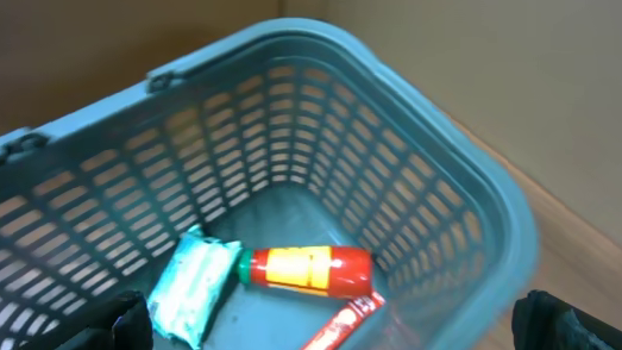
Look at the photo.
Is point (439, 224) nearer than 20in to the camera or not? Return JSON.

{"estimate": true}

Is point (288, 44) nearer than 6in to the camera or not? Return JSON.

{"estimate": false}

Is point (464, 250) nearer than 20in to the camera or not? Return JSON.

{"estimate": true}

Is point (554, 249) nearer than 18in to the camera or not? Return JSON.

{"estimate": false}

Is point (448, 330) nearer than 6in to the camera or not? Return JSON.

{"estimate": false}

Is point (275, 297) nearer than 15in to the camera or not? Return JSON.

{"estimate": false}

